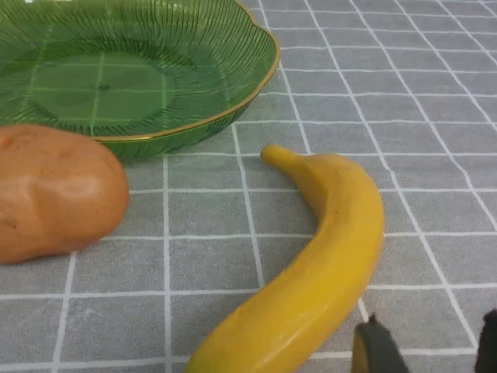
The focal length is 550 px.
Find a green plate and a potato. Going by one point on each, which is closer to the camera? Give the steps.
Green plate: at (91, 68), depth ≈ 43.8 cm
Potato: at (27, 192), depth ≈ 24.6 cm
Comparison: 24.6 < 43.8
Answer: potato
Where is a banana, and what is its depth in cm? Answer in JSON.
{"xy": [304, 287], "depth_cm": 22.8}
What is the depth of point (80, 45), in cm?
46.3
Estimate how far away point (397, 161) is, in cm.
36.8
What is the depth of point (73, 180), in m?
0.249
